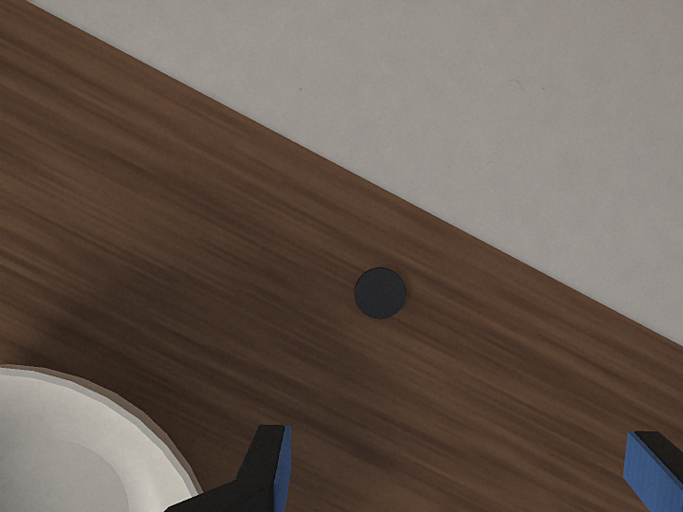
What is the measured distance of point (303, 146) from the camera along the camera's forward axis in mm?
308

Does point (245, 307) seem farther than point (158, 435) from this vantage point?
Yes

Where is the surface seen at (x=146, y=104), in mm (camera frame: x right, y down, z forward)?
(-90, -70, 305)

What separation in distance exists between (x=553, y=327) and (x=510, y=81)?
0.395ft

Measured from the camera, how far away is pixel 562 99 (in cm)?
30.8

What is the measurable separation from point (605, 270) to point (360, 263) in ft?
0.391

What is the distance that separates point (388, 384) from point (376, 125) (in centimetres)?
12.6

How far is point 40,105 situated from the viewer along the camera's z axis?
0.304 metres

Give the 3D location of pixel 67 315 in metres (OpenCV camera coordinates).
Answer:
(-0.132, 0.029, 0.318)

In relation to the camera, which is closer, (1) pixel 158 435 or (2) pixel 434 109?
(1) pixel 158 435

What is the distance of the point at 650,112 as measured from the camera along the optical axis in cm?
30.9

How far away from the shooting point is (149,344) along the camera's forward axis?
12.62 inches

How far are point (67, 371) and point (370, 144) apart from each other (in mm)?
184

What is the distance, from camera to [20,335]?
319 millimetres

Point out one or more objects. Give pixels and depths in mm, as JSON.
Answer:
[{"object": "coin", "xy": [379, 293], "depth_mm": 316}]

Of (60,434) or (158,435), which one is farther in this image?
(60,434)

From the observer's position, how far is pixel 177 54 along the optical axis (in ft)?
0.992

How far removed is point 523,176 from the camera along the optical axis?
31.2 centimetres
